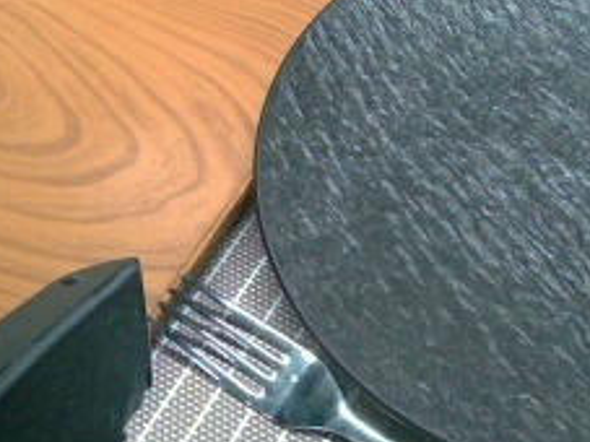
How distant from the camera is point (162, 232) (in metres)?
0.206

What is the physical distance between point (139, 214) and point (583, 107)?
0.160 meters

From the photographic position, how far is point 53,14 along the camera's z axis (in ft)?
0.888

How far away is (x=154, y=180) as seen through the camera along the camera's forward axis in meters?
0.217

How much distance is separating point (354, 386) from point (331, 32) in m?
0.127

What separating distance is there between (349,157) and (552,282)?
2.99 inches

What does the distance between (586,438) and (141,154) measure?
17.9 centimetres

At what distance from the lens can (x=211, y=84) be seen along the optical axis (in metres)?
0.235

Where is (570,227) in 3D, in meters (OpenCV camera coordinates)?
(0.085, 0.002, 0.165)

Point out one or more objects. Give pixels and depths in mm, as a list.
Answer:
- fork [326, 404]: 167 mm

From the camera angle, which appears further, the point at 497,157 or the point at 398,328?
the point at 497,157

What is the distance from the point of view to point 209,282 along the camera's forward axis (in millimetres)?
198

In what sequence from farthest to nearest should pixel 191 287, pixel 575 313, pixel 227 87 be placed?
pixel 227 87 → pixel 191 287 → pixel 575 313

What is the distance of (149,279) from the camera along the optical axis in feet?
0.652

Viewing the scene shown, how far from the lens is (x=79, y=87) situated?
0.246 meters

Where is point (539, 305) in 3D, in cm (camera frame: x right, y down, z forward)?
(7.1, 2.4, 15.5)

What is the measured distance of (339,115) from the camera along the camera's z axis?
0.196 meters

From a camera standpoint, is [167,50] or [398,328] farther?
[167,50]
